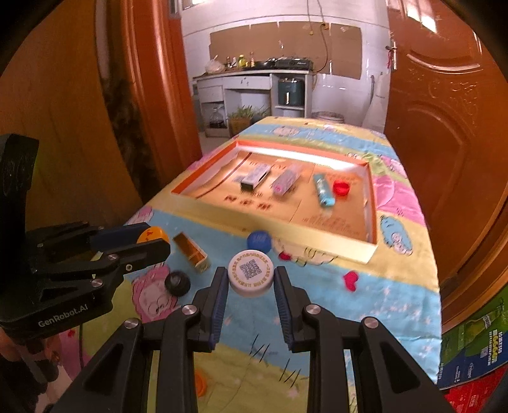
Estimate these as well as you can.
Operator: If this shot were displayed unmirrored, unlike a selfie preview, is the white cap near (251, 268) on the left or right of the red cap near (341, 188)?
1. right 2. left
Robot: 2. left
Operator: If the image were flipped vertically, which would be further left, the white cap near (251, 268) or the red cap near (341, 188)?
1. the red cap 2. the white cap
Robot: 2. the white cap
